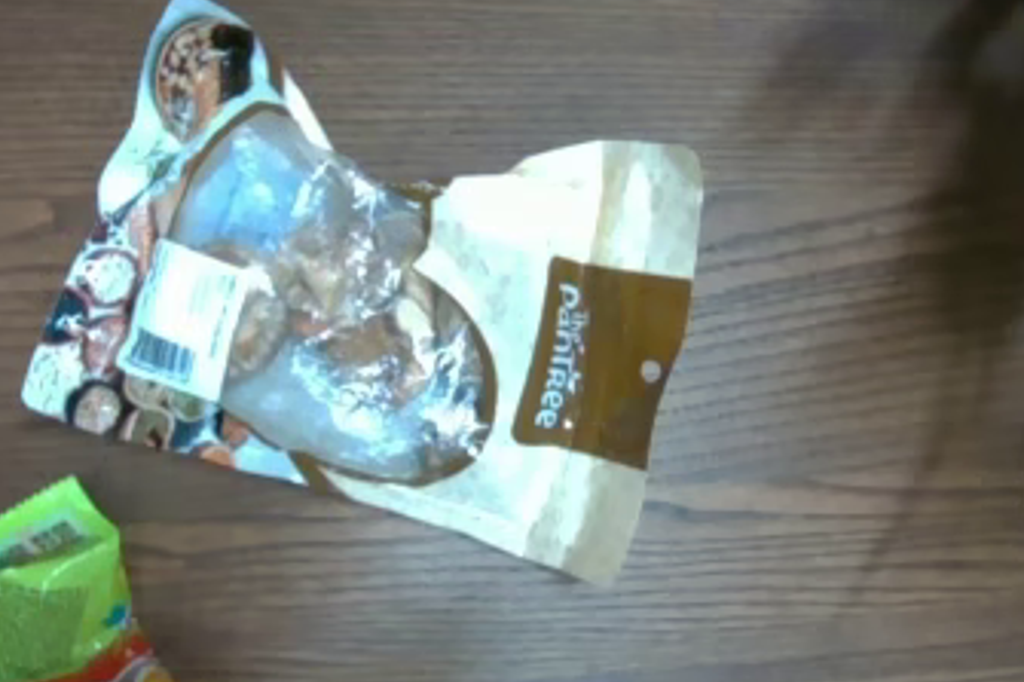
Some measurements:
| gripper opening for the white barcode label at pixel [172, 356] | 3.5cm |
